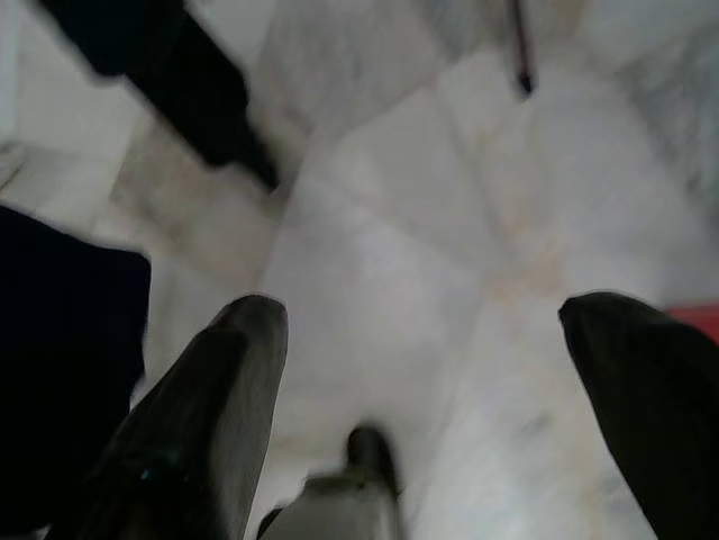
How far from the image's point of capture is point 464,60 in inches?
25.27

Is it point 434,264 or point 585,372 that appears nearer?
point 585,372

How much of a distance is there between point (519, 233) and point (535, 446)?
28.4 centimetres

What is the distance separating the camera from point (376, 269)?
638 mm

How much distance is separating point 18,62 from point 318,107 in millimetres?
570

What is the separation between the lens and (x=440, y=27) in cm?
64.9

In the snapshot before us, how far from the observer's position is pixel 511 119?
2.061 ft

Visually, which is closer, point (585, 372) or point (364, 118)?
point (585, 372)

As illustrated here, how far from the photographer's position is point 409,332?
24.64 inches

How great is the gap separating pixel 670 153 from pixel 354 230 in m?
0.434

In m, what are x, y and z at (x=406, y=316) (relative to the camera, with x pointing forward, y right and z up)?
(0.628, 0.064, -0.073)

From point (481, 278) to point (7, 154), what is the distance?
0.829 metres

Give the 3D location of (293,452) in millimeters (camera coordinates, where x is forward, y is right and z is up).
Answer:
(639, -94, -268)

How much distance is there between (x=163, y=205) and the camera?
69.2 cm

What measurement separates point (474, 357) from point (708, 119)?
439 millimetres

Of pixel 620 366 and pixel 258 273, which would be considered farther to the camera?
pixel 258 273

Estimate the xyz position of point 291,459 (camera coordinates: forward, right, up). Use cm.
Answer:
(63.9, -9.7, -27.7)

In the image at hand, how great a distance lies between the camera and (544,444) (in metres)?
0.596

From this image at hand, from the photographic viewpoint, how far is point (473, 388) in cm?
61.1

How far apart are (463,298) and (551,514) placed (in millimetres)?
302

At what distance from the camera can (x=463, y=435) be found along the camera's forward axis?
2.000 ft
